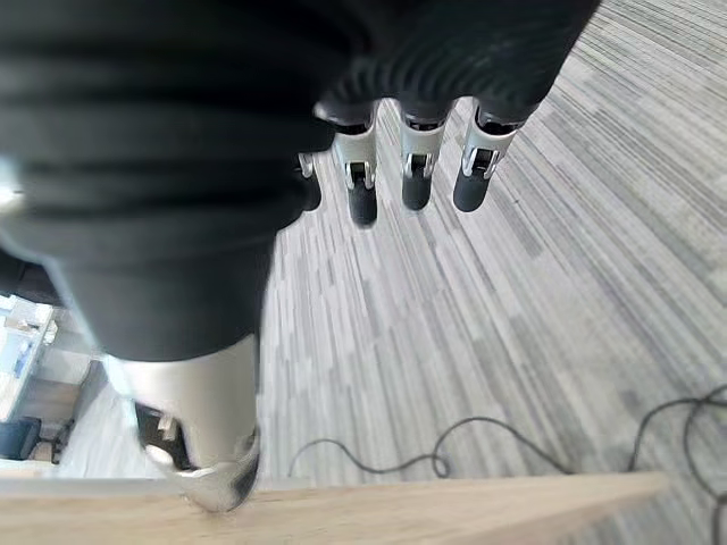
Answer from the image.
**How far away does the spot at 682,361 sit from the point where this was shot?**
55 centimetres

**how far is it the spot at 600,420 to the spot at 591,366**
9 centimetres

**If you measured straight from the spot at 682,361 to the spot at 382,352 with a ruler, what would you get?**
62 centimetres

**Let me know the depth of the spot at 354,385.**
103 centimetres

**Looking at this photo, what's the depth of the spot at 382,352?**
100 centimetres

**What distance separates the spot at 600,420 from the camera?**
60 centimetres

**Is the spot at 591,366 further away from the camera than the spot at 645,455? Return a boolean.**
true

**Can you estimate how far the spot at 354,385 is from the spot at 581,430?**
56 centimetres

